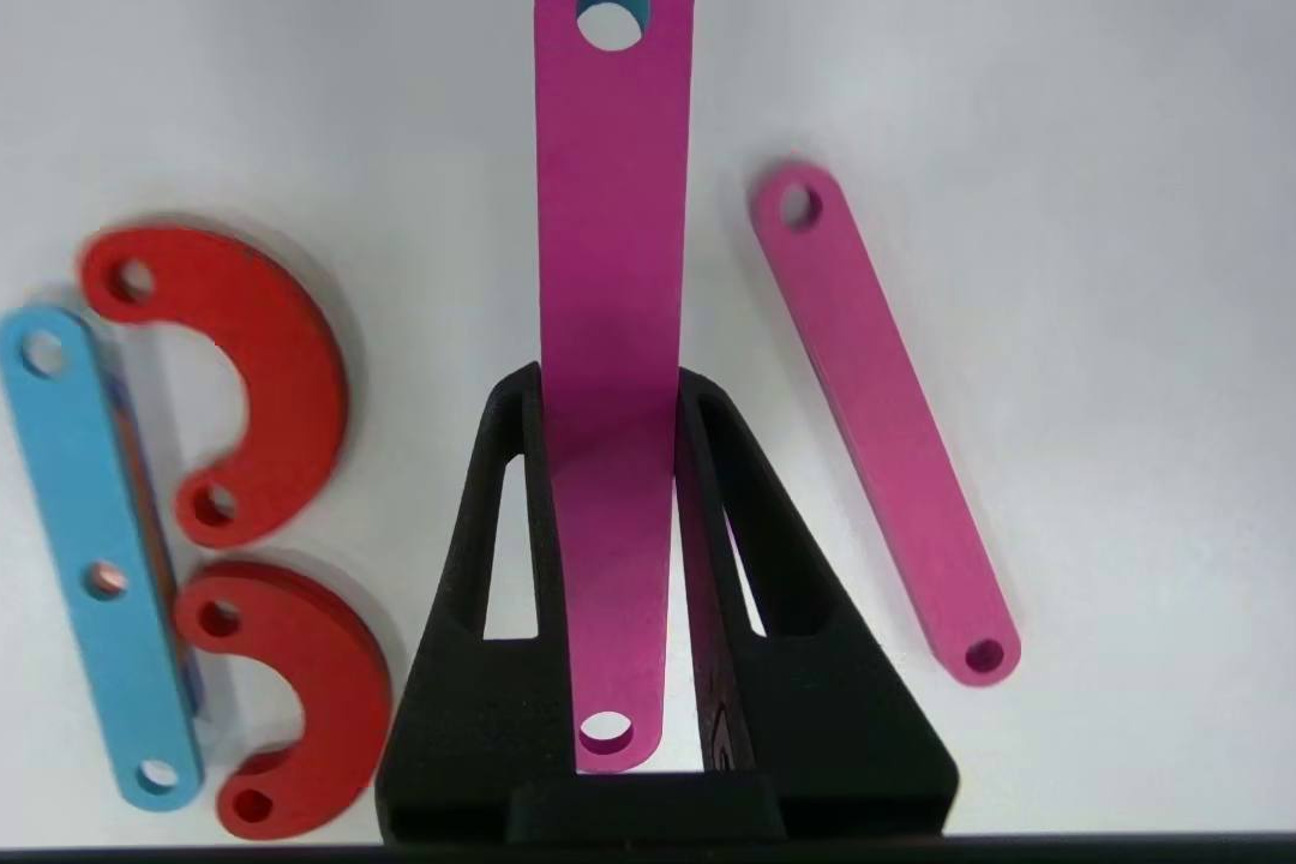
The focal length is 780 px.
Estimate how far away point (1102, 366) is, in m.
0.170
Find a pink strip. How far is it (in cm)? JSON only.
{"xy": [819, 259], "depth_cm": 15.9}
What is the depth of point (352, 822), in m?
0.198
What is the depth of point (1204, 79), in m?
0.156
